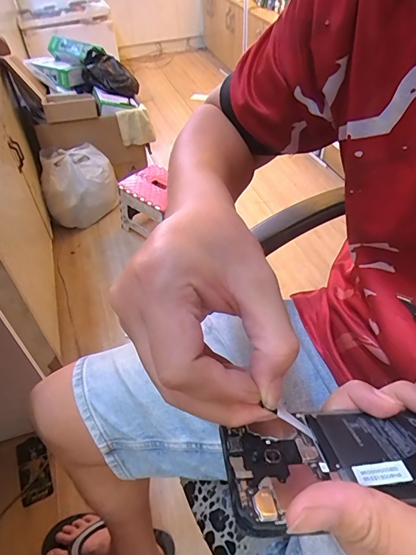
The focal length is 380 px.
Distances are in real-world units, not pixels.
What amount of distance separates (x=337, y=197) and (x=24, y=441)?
0.965m

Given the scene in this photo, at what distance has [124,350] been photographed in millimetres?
499

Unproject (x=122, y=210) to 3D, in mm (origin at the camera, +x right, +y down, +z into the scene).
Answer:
(-332, -261, 1481)

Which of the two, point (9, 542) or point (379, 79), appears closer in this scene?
point (379, 79)

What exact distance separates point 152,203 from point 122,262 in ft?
0.841

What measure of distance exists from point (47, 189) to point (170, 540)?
127.6cm

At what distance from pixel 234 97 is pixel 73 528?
892 mm

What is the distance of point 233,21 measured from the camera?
2.336 metres

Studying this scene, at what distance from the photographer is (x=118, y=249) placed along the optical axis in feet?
4.885

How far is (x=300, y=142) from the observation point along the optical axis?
1.234 feet

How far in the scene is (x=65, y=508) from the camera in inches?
34.39

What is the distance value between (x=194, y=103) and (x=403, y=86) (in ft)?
8.627

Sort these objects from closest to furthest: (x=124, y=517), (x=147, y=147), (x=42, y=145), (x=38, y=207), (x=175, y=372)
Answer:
(x=175, y=372) → (x=124, y=517) → (x=38, y=207) → (x=42, y=145) → (x=147, y=147)

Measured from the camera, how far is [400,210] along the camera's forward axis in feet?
0.859

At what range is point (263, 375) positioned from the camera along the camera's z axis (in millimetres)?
192

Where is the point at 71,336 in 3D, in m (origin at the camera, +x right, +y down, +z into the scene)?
(-0.443, 0.192, 1.237)

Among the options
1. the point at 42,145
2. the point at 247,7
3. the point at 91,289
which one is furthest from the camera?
the point at 247,7

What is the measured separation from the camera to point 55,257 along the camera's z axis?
1399mm

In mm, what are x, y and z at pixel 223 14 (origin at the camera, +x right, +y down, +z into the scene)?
(97, -1691, 2447)

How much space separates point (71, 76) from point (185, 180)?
1.829 metres

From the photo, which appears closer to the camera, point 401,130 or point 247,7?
point 401,130

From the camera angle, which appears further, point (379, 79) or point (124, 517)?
point (124, 517)

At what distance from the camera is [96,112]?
155.3 centimetres
